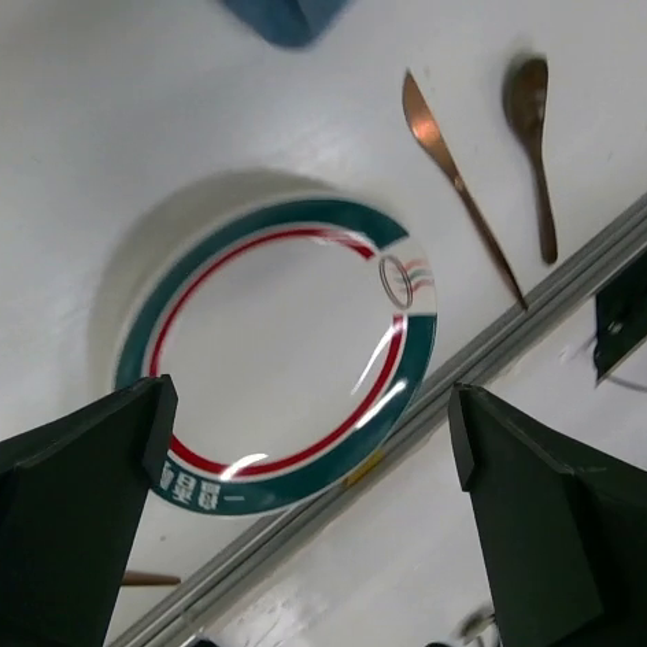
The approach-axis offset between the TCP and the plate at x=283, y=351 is 10.9 centimetres.
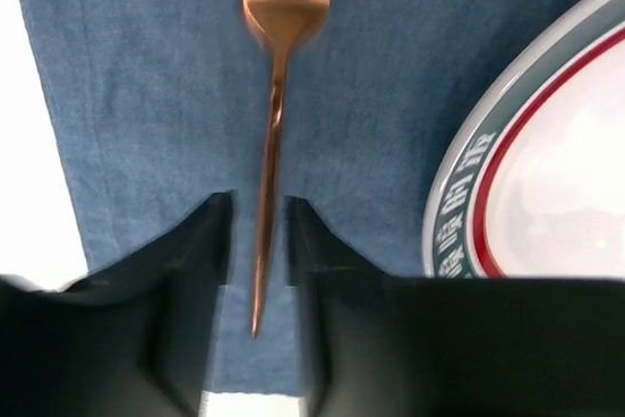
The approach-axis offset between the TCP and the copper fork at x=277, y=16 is 3.6 centimetres.
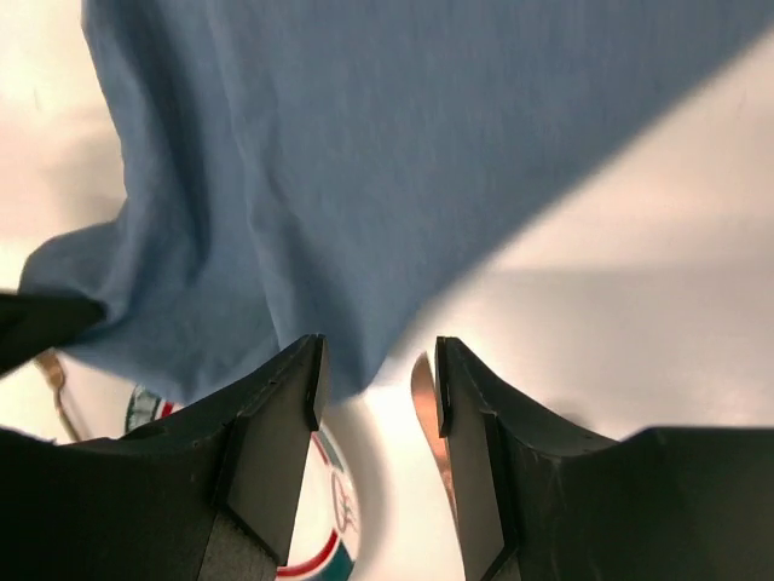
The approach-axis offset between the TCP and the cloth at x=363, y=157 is 13.3 centimetres.
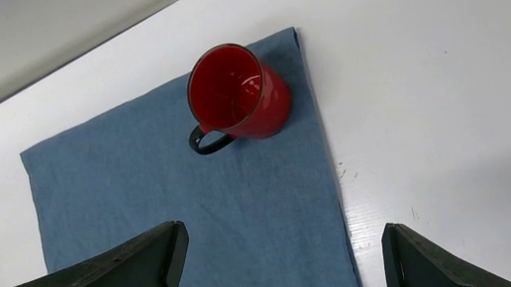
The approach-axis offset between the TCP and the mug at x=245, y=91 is 30.5 centimetres.
